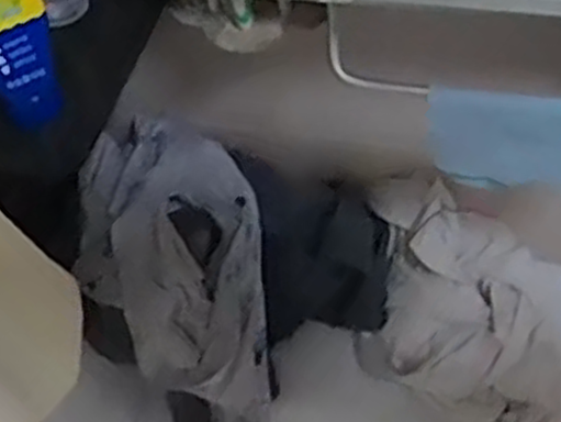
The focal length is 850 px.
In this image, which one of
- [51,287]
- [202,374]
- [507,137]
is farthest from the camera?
[202,374]

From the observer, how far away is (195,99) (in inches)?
30.12

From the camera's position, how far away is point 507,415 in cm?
72.3

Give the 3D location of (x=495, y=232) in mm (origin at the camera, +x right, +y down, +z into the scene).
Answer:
(198, 20, 781)

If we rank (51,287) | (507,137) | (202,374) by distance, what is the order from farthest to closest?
(202,374), (51,287), (507,137)

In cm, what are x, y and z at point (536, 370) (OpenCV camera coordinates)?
(21.3, 13.2, 71.3)

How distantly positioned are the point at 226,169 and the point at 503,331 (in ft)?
0.892

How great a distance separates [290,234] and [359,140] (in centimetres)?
11.0

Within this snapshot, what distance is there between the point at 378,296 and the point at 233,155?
18.0cm

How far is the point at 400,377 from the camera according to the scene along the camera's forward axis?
75.7cm

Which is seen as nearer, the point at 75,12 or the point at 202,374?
the point at 75,12

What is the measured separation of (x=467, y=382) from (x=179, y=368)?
239mm

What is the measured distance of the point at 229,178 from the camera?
0.752 m

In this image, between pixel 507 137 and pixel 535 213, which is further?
pixel 535 213

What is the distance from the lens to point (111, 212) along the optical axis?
2.367 feet

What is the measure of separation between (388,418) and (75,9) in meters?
0.436

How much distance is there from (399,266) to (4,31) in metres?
0.429

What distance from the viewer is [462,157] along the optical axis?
539 millimetres

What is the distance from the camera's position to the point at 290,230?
2.495 feet

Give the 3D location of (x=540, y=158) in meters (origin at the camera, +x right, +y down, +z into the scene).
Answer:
(0.160, -0.032, 0.516)

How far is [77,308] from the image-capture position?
64.2cm

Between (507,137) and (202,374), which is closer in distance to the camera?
(507,137)

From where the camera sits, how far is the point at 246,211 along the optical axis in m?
0.746
